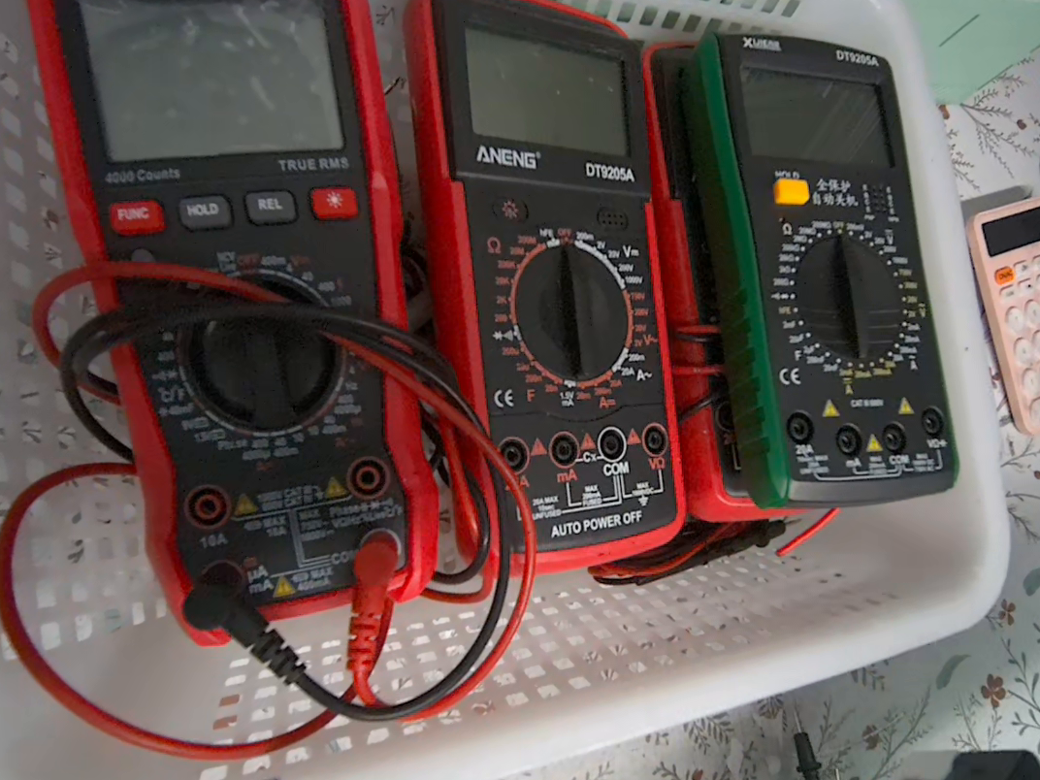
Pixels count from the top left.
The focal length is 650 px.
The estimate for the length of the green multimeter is 16.8 cm.
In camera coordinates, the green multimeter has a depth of 24.8 cm.
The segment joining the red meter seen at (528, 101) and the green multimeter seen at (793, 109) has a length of 10.2 cm.
